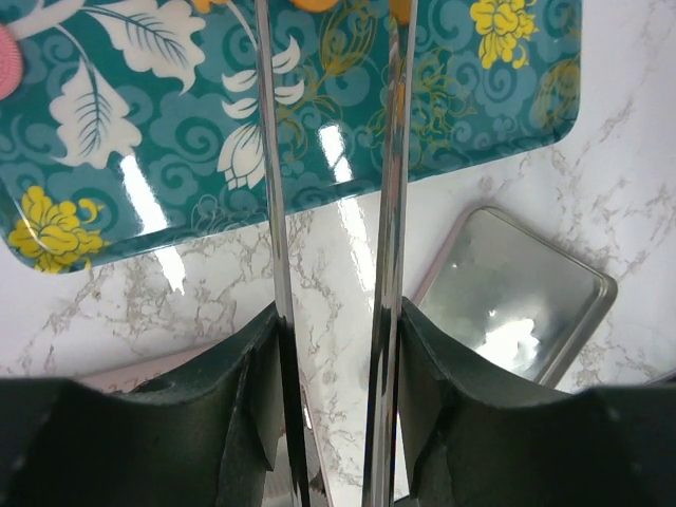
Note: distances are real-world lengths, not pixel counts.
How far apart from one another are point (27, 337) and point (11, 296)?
0.096ft

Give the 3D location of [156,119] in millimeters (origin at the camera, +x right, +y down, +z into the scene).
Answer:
(-108, -78, 236)

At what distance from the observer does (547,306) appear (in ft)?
1.22

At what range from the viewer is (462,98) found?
282 mm

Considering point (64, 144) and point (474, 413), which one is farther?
point (64, 144)

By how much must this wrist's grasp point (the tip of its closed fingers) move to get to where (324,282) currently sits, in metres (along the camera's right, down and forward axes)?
(-0.012, 0.001, 0.154)

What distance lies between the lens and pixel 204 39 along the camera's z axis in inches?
9.03

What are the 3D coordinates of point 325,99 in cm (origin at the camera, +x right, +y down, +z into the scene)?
(-1.1, -9.7, 25.8)

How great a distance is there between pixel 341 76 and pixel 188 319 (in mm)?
190

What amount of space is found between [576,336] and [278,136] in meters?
0.33

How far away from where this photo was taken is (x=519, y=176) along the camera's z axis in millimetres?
319

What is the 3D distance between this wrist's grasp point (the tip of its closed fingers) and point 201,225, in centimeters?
14.4

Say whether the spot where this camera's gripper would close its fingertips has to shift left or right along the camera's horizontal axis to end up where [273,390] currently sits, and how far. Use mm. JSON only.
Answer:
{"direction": "left", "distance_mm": 17}

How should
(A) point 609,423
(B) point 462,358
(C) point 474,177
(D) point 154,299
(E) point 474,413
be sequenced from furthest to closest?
1. (C) point 474,177
2. (D) point 154,299
3. (B) point 462,358
4. (E) point 474,413
5. (A) point 609,423

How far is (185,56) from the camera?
0.23 metres

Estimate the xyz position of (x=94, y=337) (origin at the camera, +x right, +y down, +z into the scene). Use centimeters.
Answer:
(-16.5, 5.4, 27.1)

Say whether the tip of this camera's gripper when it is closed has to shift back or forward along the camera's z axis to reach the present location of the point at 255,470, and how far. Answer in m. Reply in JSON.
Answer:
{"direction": "back", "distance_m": 0.059}

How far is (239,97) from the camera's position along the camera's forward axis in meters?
0.24

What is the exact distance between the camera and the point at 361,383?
343mm

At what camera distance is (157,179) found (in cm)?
24.7

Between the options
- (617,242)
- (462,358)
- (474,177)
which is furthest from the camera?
(617,242)

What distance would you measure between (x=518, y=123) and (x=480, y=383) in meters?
0.28

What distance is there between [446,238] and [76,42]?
0.26 meters

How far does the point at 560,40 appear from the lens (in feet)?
0.94

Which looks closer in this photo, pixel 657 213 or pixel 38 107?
pixel 38 107

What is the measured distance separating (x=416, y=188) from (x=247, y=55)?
0.464 ft
